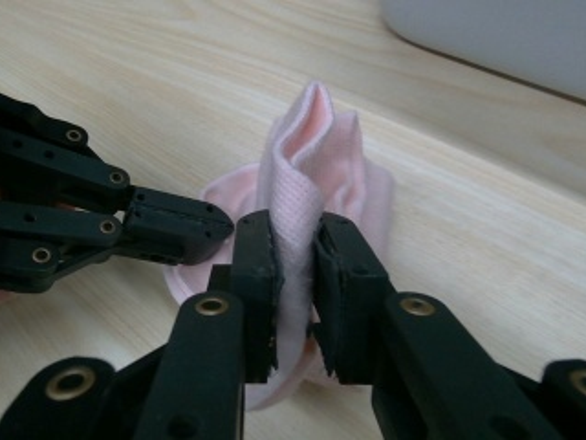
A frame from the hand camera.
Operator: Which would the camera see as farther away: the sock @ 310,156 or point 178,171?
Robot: point 178,171
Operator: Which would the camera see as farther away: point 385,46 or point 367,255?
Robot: point 385,46
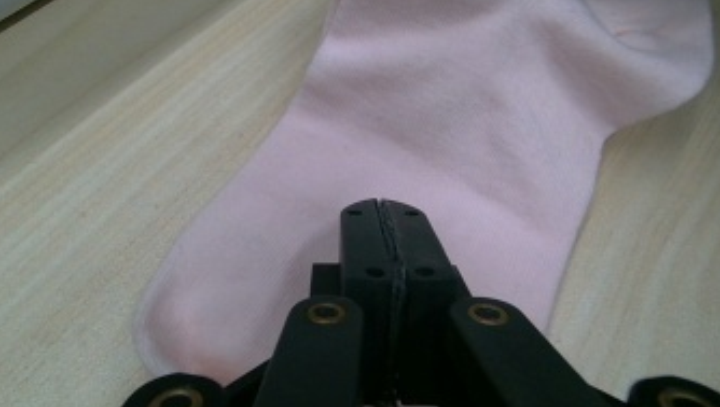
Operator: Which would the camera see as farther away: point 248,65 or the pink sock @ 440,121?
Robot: point 248,65
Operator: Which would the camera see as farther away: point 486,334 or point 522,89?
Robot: point 522,89
